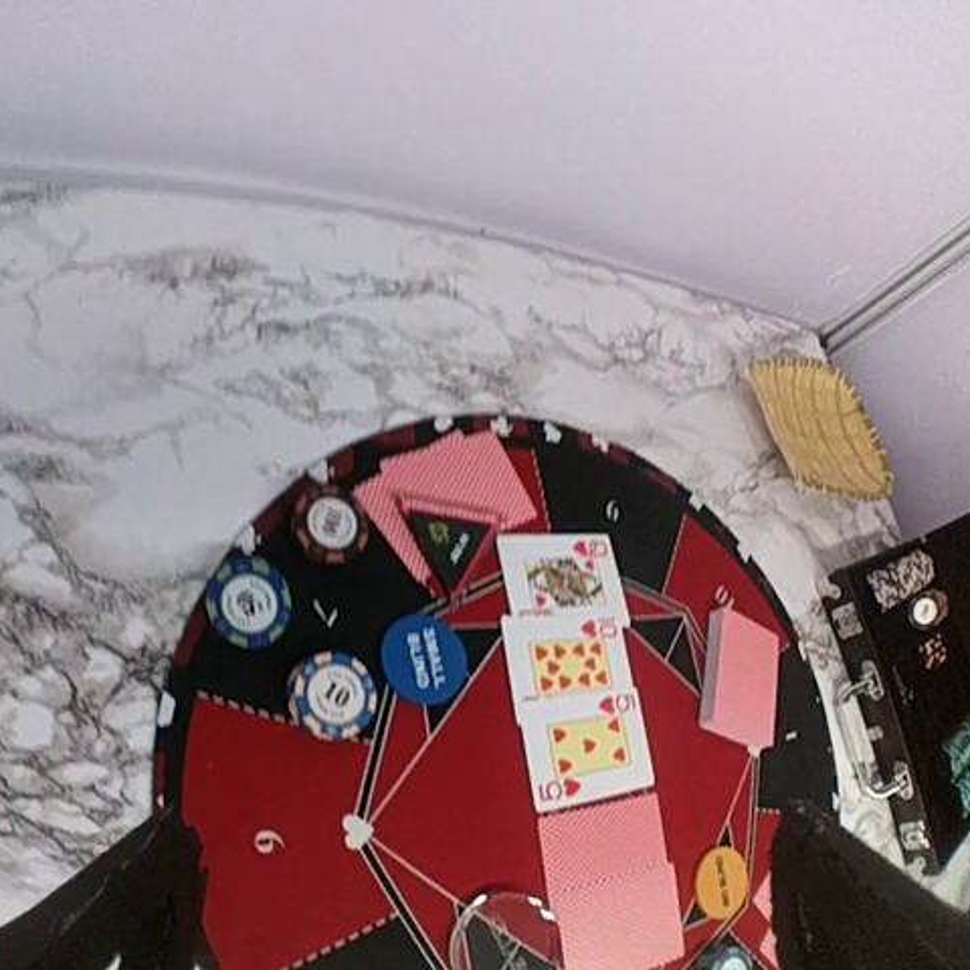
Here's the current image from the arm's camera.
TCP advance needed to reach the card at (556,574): 30 centimetres
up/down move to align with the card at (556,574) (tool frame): 13 centimetres down
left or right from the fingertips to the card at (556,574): right
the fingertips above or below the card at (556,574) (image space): below
